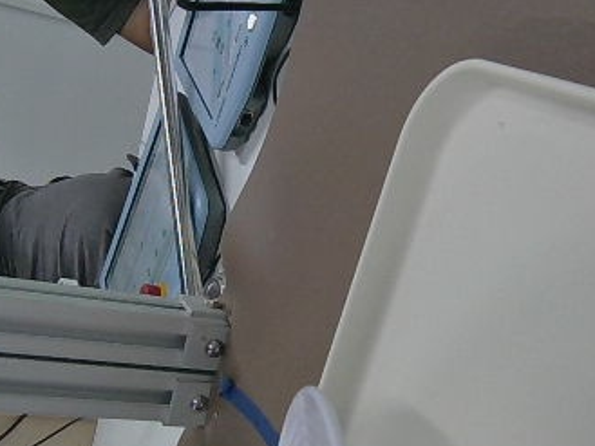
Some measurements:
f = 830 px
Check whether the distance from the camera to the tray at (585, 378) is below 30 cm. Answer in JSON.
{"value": true}

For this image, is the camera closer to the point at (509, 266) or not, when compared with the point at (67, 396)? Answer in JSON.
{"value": true}

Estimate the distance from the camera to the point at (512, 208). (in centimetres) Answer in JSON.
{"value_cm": 25.7}

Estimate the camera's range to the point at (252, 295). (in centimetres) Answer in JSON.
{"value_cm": 42.7}

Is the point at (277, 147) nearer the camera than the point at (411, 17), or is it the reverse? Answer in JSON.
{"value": "point at (411, 17)"}

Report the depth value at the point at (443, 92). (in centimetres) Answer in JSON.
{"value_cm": 28.8}

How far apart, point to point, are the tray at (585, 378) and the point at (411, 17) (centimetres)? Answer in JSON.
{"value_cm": 17.2}

